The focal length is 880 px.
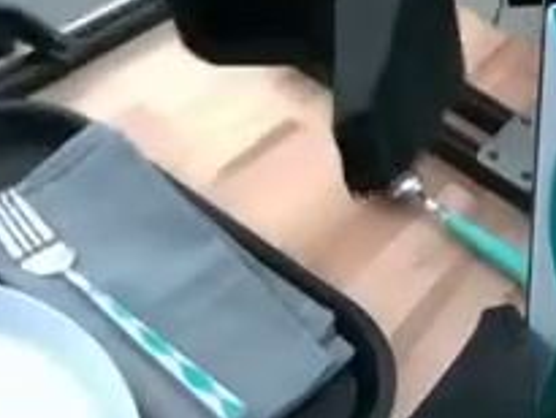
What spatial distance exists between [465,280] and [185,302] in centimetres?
18.9

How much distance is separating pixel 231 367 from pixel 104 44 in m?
0.297

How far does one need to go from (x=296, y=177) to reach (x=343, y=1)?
536mm

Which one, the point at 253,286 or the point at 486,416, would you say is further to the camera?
the point at 253,286

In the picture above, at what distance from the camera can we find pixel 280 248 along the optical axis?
61.1 cm

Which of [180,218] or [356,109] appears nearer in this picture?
[356,109]

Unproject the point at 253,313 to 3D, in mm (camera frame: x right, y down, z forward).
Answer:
(-12, 64, 561)

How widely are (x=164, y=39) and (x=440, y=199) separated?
0.258 meters

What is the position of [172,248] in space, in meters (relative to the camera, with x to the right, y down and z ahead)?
(-0.063, 0.025, 0.588)

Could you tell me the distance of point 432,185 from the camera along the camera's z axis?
26.11 inches

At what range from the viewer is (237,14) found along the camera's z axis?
7.86 inches

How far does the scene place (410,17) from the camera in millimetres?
125

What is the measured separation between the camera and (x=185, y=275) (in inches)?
22.82

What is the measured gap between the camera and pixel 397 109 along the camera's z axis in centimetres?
11.5

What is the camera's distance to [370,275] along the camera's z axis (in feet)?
1.986

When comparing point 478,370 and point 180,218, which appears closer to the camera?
point 478,370

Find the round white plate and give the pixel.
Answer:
(55, 416)

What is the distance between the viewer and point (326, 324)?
553 mm
